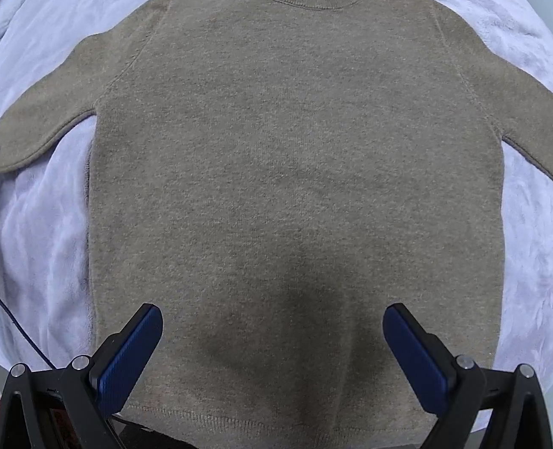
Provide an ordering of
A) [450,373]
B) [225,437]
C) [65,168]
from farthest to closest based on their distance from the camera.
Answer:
[65,168] > [225,437] > [450,373]

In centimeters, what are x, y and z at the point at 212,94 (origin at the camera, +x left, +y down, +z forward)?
(5.7, -11.8, 21.2)

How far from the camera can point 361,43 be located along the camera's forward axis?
8.22 inches

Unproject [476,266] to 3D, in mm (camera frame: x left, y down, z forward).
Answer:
(-190, 38, 194)

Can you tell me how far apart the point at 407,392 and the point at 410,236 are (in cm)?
14.6

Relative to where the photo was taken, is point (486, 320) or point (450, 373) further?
point (486, 320)

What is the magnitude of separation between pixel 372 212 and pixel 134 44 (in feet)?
1.030

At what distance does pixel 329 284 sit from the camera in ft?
0.646

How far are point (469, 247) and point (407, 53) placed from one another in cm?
20.7

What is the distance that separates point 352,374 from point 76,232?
0.292 metres

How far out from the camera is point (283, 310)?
0.196 meters

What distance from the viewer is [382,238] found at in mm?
202

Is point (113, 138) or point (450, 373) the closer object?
point (450, 373)

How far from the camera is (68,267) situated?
200mm

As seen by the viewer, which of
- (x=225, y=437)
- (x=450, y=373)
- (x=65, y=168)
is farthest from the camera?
(x=65, y=168)

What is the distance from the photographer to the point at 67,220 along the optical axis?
0.696 feet

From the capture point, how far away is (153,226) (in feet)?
0.676

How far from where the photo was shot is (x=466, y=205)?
20.2 centimetres

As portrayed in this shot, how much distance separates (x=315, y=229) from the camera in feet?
0.664

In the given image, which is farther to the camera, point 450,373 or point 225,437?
point 225,437

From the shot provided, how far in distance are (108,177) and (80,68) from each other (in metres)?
0.192

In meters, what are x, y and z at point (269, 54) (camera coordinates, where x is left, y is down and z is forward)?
(0.006, -0.159, 0.209)

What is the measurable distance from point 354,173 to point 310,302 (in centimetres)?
10.9
